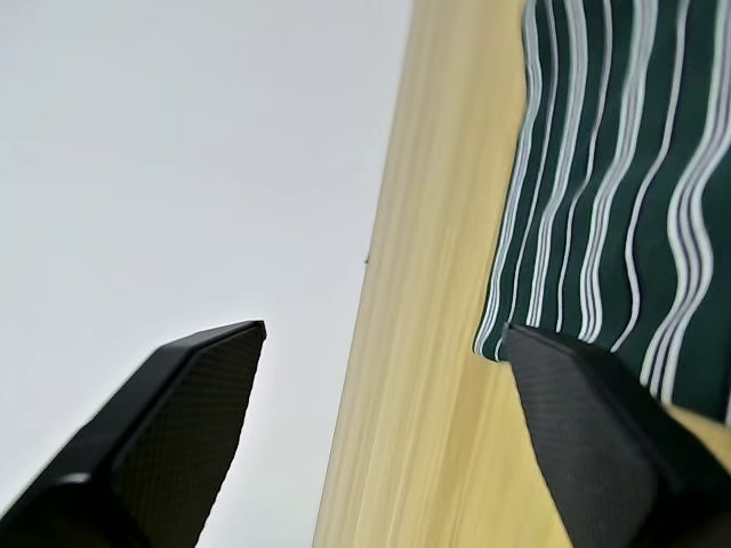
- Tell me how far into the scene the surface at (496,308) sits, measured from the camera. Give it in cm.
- around 22.1 cm
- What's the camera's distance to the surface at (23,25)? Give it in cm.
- around 50.1 cm
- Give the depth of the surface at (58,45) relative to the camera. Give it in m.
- around 0.514 m
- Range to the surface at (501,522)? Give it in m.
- around 0.182 m
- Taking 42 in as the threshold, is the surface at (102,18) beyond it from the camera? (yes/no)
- no
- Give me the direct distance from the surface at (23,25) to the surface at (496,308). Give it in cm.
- around 79.3 cm
